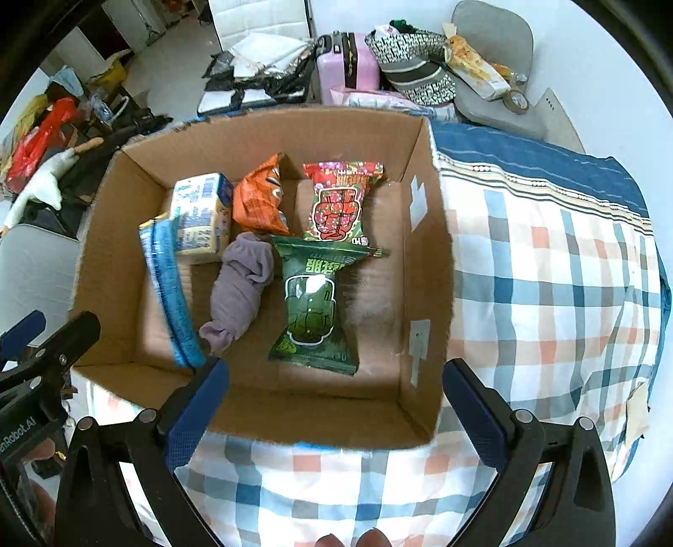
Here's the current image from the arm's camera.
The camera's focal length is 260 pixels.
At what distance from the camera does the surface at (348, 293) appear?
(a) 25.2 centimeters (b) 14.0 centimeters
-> (a)
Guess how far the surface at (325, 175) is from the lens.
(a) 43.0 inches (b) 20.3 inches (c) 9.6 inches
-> (c)
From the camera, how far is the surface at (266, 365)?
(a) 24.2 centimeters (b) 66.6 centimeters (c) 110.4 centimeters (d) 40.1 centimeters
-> (a)
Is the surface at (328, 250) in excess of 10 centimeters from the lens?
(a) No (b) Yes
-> (b)
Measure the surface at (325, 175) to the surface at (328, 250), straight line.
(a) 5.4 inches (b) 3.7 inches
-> (b)
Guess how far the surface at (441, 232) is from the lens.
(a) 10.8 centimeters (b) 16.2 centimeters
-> (b)
